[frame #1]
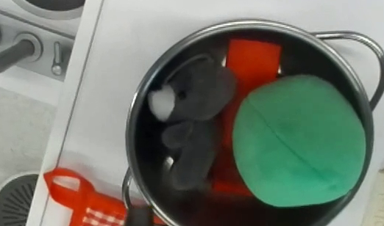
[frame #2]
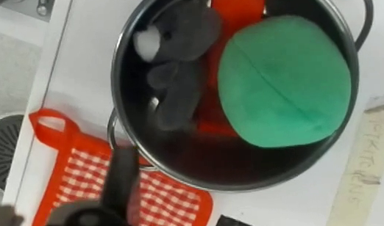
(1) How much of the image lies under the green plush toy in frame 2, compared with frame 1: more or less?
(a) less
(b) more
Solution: b
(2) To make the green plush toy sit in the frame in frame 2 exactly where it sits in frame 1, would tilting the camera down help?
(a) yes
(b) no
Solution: b
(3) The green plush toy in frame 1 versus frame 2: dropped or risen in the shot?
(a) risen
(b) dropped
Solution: b
